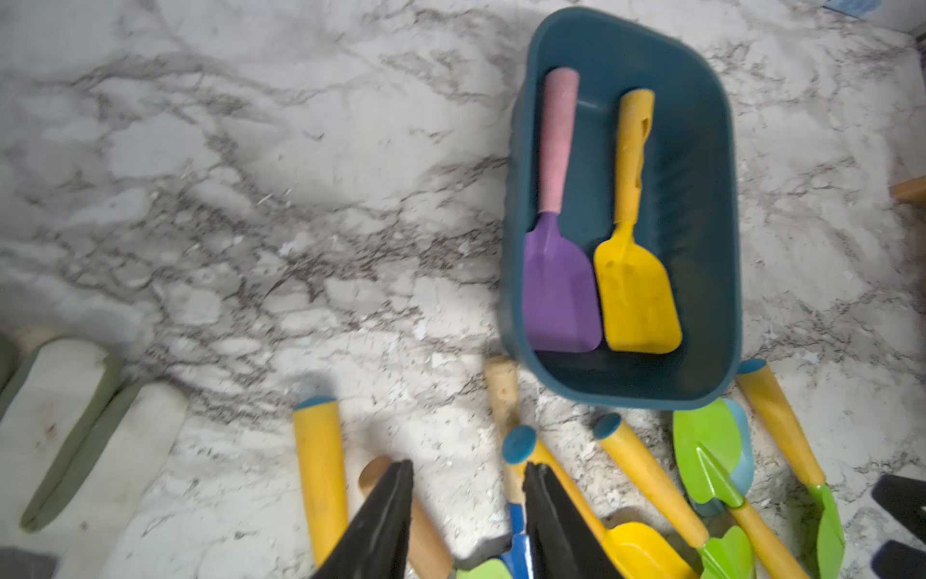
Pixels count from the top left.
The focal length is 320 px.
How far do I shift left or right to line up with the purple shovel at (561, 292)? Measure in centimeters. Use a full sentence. The sideways correction needed to align the end effector with the purple shovel at (561, 292) is 7.2 centimeters right.
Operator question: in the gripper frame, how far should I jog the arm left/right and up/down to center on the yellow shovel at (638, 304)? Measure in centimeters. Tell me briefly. You'd move 13.7 centimeters right and 3.6 centimeters down.
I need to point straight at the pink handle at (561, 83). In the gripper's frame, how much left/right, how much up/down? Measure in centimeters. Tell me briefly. Go 7.1 centimeters right and 11.1 centimeters up.
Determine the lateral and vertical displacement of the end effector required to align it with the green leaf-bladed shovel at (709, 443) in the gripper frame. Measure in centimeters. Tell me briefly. The gripper should go 19.5 centimeters right and 12.9 centimeters down.
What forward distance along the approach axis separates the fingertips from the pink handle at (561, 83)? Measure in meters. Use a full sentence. The forward offset of the pink handle at (561, 83) from the gripper's fingertips along the tool axis is 0.223 meters.
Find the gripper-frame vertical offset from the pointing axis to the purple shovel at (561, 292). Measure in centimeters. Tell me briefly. It's 2.2 centimeters down.
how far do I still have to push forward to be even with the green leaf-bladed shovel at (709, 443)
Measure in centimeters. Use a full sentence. Along the gripper's pointing direction, the green leaf-bladed shovel at (709, 443) lies ahead of the fingertips by 12.0 centimeters.
